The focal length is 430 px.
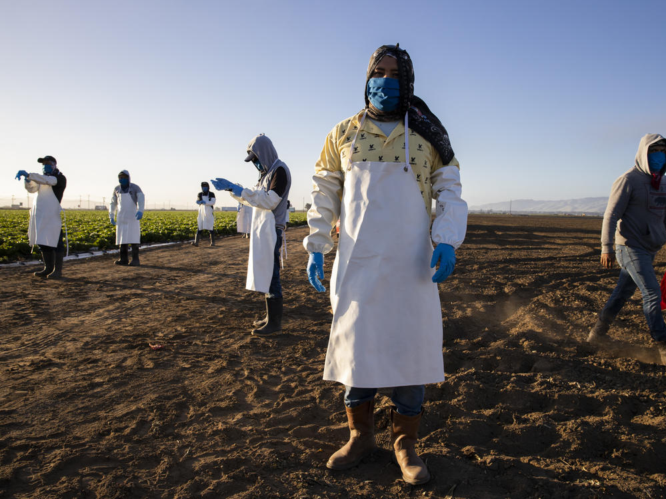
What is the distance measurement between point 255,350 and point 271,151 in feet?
6.80

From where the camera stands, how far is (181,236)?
17083 mm

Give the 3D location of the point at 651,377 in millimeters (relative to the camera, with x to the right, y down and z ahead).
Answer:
(2505, 1008, 3375)

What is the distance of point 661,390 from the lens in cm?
317

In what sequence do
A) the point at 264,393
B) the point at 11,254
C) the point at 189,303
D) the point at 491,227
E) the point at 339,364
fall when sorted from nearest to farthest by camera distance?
1. the point at 339,364
2. the point at 264,393
3. the point at 189,303
4. the point at 11,254
5. the point at 491,227

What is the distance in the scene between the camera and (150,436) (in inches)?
101

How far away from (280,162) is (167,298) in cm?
313

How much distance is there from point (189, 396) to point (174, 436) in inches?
22.3

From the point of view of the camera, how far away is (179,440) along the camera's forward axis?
2.54m

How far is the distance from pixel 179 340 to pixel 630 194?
4.52 metres

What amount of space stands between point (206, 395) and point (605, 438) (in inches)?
103

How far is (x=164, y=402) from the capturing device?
9.86 ft

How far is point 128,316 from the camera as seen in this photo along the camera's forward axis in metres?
5.34

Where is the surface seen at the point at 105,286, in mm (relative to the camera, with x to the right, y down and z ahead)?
(-3757, 617, 7094)

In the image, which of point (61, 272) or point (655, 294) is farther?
point (61, 272)

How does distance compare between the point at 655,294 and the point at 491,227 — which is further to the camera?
the point at 491,227

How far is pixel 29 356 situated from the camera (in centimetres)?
382

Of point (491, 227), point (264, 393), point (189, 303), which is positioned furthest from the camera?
point (491, 227)

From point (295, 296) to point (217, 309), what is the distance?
136 cm

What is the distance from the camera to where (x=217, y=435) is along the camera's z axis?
2.60m

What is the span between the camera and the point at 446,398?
3110 millimetres

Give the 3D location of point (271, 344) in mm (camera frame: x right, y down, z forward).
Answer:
(-635, 971, 4400)

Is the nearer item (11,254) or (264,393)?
(264,393)
